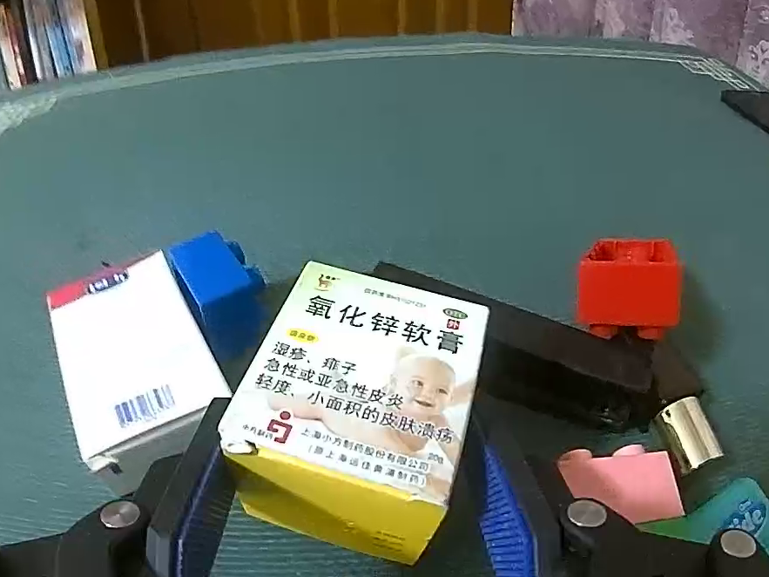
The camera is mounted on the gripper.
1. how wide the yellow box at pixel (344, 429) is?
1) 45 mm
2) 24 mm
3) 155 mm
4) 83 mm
1)
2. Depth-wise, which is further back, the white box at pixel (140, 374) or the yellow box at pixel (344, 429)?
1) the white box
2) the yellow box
1)
